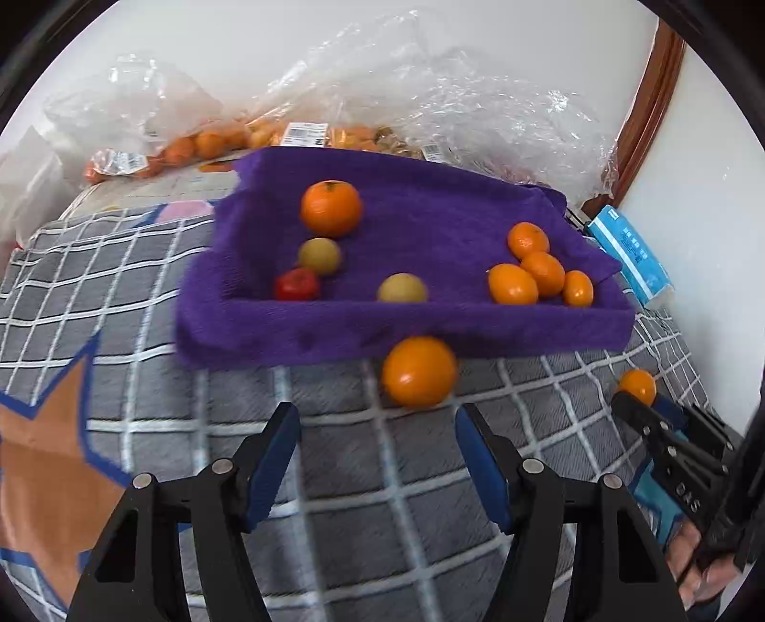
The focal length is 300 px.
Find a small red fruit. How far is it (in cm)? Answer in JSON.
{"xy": [299, 283], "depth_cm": 14.3}
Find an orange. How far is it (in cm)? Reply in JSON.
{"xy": [420, 368], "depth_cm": 12.4}
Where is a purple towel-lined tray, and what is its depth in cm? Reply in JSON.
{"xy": [439, 223], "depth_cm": 24.4}
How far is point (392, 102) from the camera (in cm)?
29.1
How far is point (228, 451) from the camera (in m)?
0.10
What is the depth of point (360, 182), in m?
0.25
